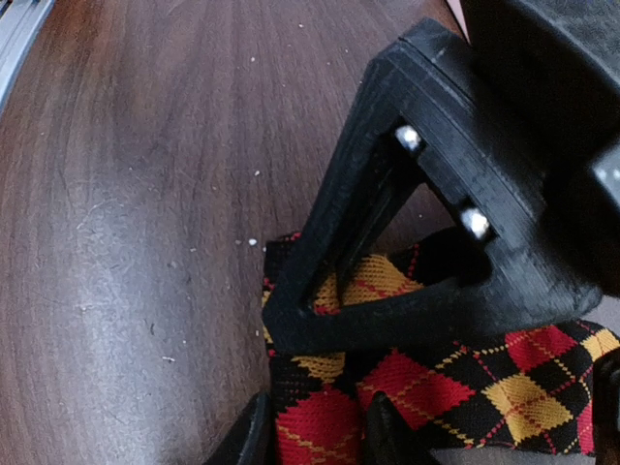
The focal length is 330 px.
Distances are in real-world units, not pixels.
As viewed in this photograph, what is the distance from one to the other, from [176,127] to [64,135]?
5.2 centimetres

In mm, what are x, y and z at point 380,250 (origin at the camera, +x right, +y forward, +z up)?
(26, 128, -8)

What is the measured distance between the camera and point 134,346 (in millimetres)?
90

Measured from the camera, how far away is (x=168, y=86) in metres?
0.131

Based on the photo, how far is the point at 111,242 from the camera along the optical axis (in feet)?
0.329

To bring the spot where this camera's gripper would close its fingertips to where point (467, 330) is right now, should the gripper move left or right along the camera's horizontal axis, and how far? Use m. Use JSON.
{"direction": "right", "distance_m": 0.026}

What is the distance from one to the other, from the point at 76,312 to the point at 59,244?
0.026m

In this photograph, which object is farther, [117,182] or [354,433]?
[117,182]

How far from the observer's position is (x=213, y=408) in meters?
0.090

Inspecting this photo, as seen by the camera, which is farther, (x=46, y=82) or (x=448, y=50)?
(x=46, y=82)

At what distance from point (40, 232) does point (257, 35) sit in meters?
0.146

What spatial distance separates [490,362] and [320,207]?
0.098m

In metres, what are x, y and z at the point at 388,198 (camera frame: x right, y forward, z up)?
(0.020, 0.088, 0.009)

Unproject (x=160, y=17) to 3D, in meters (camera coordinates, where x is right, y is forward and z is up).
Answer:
(-0.089, 0.148, 0.123)

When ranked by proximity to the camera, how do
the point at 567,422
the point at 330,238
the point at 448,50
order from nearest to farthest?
the point at 448,50 → the point at 330,238 → the point at 567,422

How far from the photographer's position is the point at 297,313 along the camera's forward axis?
83 mm

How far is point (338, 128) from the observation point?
14.7 cm

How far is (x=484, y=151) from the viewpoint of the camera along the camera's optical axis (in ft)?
0.160

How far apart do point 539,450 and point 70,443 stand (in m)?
0.190

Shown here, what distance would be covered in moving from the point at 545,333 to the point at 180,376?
0.158 m

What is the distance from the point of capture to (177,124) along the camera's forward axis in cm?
12.5

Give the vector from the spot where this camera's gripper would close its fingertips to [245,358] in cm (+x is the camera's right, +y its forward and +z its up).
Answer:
(-2.4, 0.7, 1.3)

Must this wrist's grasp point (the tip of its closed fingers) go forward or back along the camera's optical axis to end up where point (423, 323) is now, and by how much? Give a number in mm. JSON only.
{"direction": "back", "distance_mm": 32}

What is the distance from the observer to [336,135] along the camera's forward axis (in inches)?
5.72

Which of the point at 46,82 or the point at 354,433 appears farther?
the point at 46,82

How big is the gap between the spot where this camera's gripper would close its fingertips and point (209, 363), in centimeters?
3.7

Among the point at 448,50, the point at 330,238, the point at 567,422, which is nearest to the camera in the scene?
the point at 448,50
